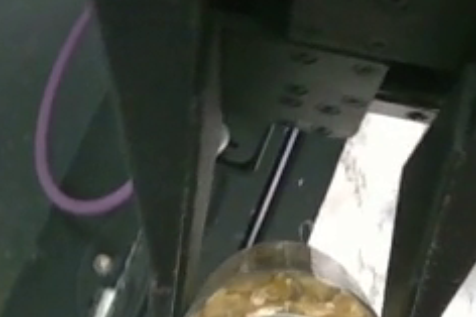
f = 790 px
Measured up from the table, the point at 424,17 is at 31.1 centimetres.
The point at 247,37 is 29.5 centimetres above the table.
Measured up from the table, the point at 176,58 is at 32.1 centimetres.
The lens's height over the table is 44.4 centimetres.
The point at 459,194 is 29.2 centimetres above the table.
